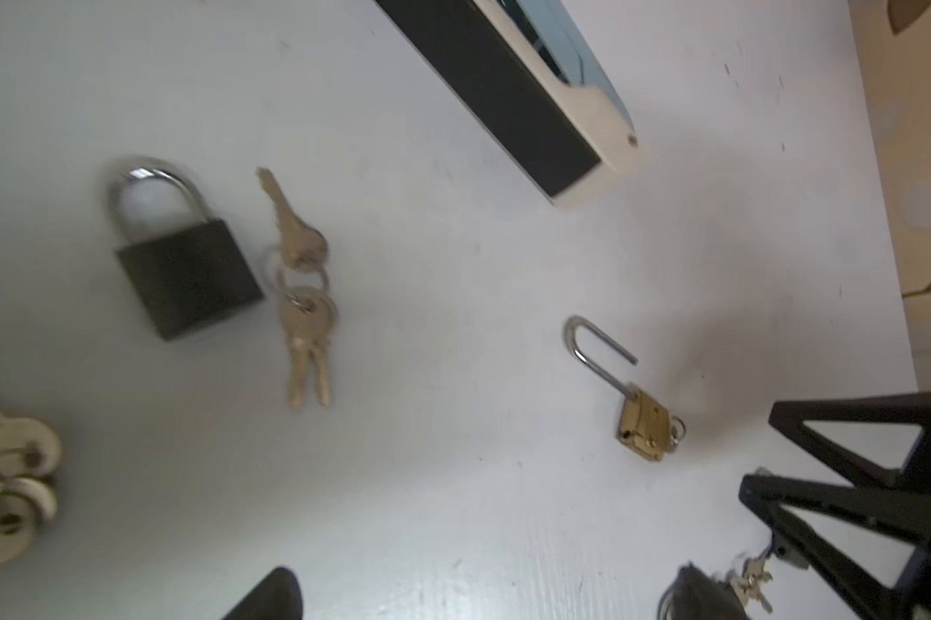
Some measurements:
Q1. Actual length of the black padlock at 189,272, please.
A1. ~5.7 cm

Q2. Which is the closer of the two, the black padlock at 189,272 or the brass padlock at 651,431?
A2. the black padlock

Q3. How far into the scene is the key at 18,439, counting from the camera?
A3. ~12.2 cm

